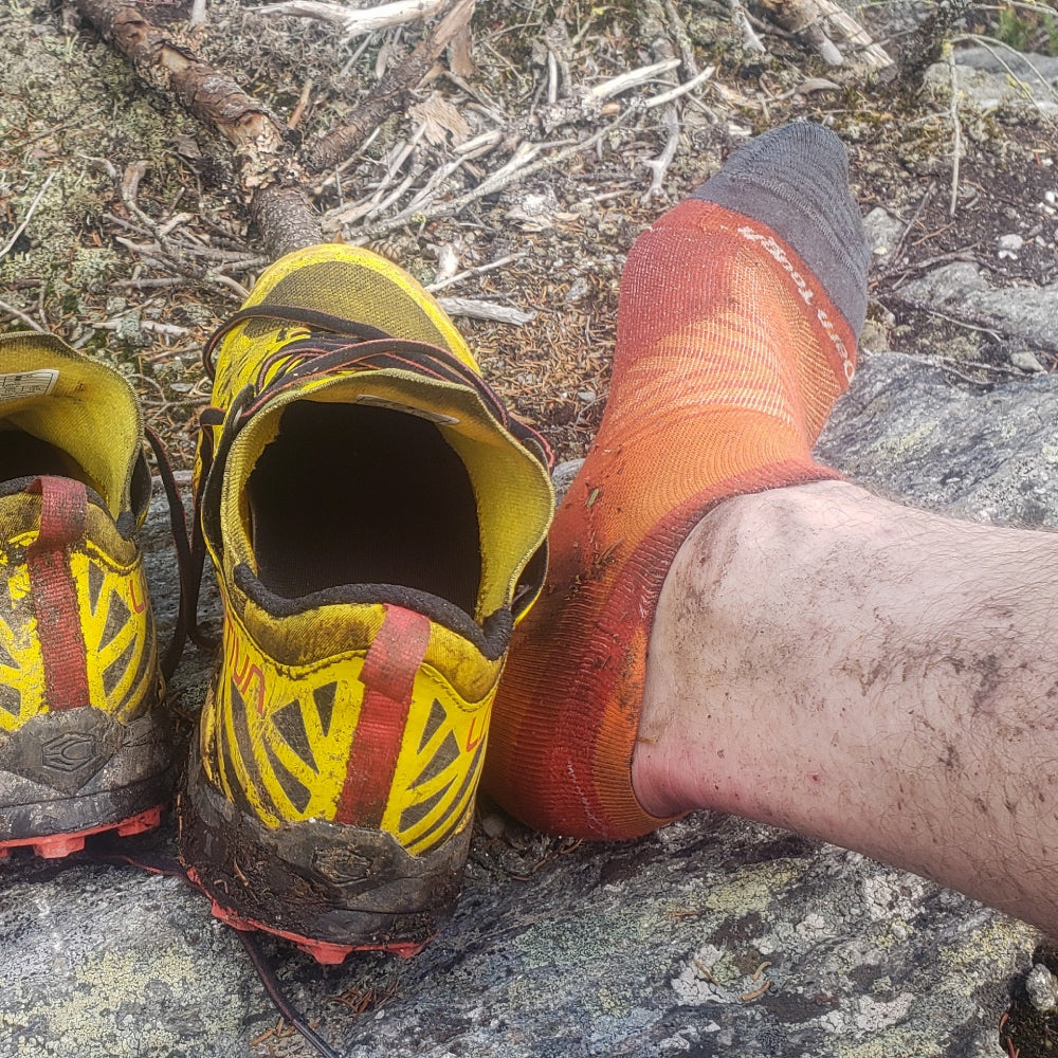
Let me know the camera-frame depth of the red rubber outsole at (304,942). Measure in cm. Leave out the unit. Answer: 46.5
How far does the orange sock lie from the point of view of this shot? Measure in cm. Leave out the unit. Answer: 56.5
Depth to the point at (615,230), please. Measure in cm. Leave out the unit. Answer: 78.1
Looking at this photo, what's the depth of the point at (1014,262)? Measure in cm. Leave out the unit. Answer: 80.3
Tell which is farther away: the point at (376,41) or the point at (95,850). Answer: point at (376,41)
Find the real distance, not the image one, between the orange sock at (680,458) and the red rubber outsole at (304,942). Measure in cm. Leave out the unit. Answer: 21.3
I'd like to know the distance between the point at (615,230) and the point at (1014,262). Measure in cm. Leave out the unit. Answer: 20.3
